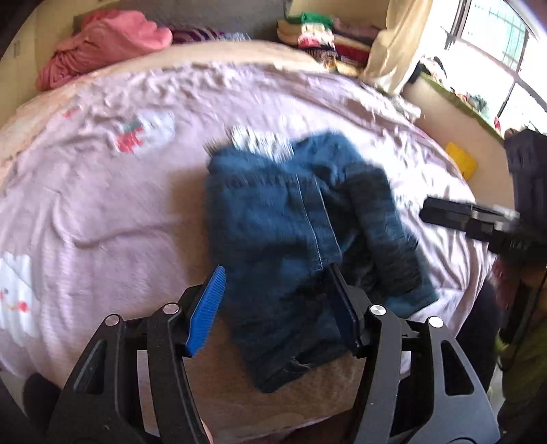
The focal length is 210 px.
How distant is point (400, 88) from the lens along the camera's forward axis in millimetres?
1244

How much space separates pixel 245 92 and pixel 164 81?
219mm

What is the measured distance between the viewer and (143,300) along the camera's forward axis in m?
0.123

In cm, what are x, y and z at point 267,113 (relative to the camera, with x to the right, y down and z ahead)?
(-0.9, -17.0, 31.2)

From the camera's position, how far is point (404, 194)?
24.7cm

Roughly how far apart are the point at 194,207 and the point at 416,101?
199.5cm

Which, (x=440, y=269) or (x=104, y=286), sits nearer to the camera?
(x=104, y=286)

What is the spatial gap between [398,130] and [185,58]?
2.680 feet

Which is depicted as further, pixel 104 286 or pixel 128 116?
pixel 128 116

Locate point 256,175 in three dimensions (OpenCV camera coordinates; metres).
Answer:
(-0.012, -0.032, 0.154)

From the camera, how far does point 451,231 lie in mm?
229

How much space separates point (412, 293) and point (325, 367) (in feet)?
0.325

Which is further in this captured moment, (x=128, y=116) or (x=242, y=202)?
(x=128, y=116)

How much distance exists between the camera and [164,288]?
132mm

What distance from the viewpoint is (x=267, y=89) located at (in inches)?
15.20

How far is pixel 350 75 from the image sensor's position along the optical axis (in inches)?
53.68

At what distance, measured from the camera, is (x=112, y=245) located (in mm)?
138

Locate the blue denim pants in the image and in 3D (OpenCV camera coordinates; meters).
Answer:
(291, 239), at (0.011, 0.013, 0.128)
